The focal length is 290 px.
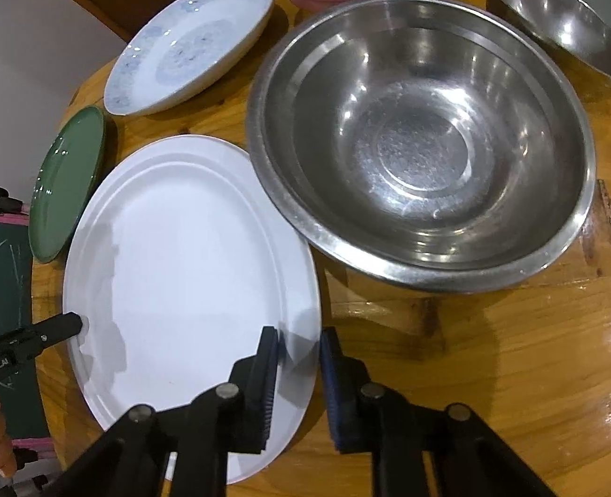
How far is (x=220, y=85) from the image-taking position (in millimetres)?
188

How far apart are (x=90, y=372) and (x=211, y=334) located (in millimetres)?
129

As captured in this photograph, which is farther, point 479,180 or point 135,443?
point 479,180

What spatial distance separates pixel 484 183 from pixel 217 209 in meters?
0.140

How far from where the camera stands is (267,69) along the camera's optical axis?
11.4 centimetres

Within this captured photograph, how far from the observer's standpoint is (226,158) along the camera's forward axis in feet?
0.473

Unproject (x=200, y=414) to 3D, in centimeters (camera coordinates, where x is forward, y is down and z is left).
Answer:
(6.2, 4.3, 2.7)

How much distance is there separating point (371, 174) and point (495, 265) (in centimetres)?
8.0

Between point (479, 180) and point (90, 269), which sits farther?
point (90, 269)

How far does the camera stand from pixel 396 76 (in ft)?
0.422

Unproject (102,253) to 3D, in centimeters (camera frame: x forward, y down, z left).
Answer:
(17.9, 0.3, 15.4)

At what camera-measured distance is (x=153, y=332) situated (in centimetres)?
15.7

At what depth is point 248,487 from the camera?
13.2 cm

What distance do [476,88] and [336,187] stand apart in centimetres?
9.5

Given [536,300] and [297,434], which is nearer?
[536,300]

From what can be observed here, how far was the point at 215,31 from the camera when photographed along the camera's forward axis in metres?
0.196

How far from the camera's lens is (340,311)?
5.45 inches

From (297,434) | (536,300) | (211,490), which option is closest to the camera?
(211,490)

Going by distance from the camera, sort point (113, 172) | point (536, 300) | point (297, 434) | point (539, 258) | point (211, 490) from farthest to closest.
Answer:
point (113, 172), point (297, 434), point (536, 300), point (539, 258), point (211, 490)

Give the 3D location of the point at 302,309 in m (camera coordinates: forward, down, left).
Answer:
(0.119, 0.026, 0.001)

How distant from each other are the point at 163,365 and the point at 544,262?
0.197 m

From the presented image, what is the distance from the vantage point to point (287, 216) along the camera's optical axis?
0.328 feet

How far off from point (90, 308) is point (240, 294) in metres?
0.142
